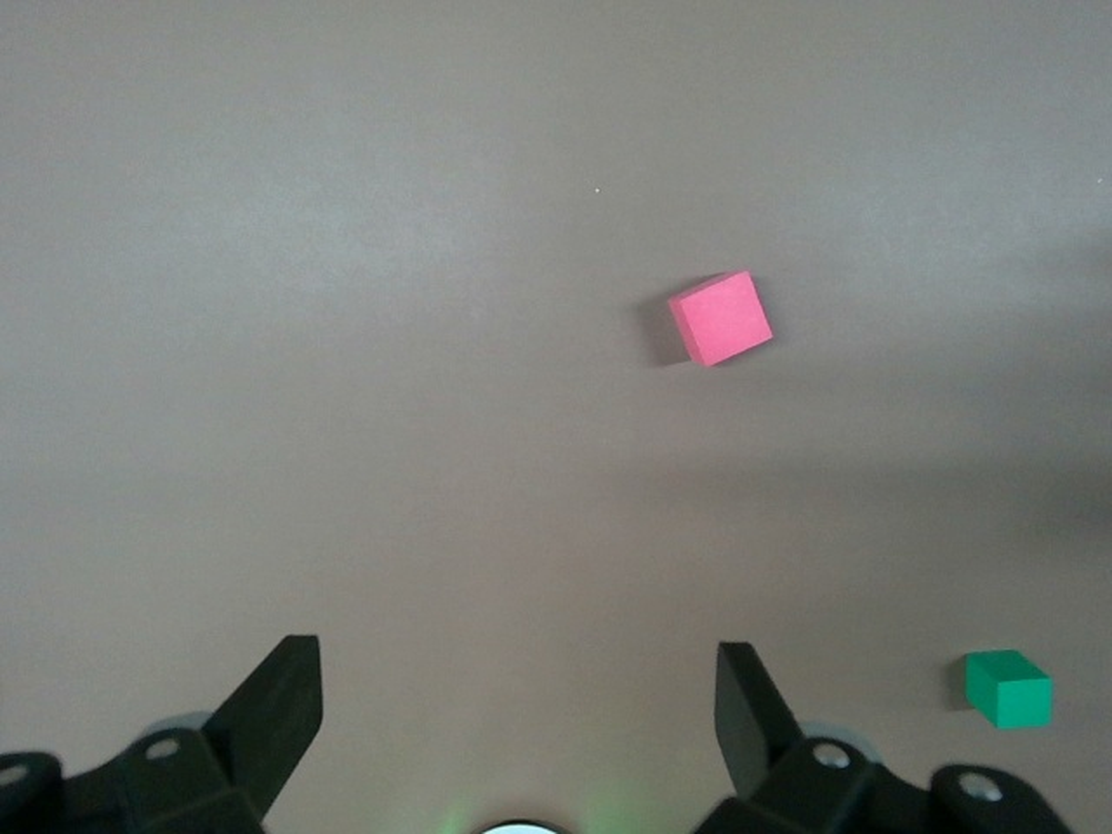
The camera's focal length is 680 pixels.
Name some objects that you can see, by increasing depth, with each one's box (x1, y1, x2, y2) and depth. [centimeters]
- pink cube: [669, 273, 773, 367], 54.4 cm
- green cube: [966, 650, 1053, 728], 61.7 cm

